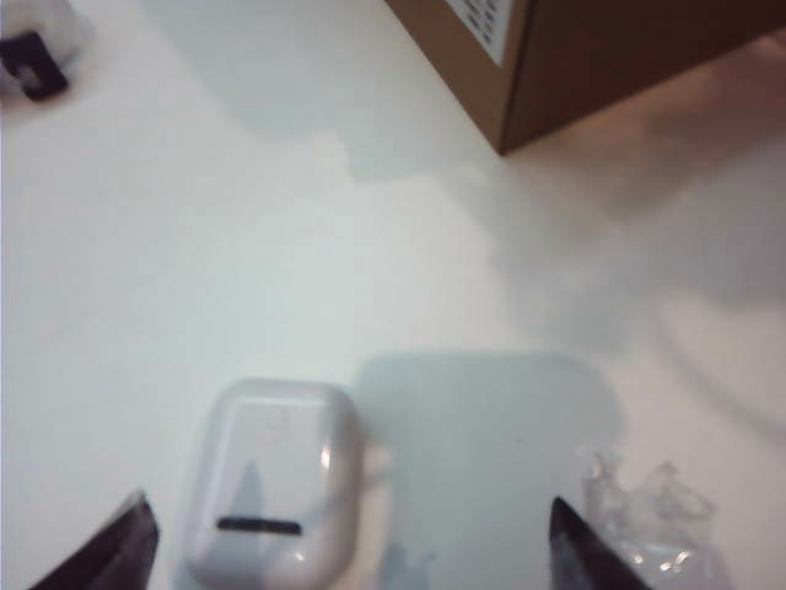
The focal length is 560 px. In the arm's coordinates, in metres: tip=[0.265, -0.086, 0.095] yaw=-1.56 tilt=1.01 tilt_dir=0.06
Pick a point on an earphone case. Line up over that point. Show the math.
Earphone case: pixel (273, 481)
Spot straight below the gripper: (386, 555)
Error right in the picture ≈ -0.030 m
Error up in the picture ≈ 0.015 m
Picture right, in the arm's axes = (cos(yaw), sin(yaw)) = (cos(-1.56), sin(-1.56)) = (0.011, -1.000)
Picture up, in the arm's axes = (-sin(yaw), cos(yaw)) = (1.000, 0.011)
Move = error right × picture right + error up × picture up = -0.030 × (0.011, -1.000) + 0.015 × (1.000, 0.011) = (0.015, 0.030) m
Goal = tip + move = (0.265, -0.086) + (0.015, 0.030) = (0.280, -0.056) m
Distance to move = √(0.015² + 0.030²) = 0.034 m
Lined up before moving (within 0.02 m)? 0.034 ≥ 0.02, so no
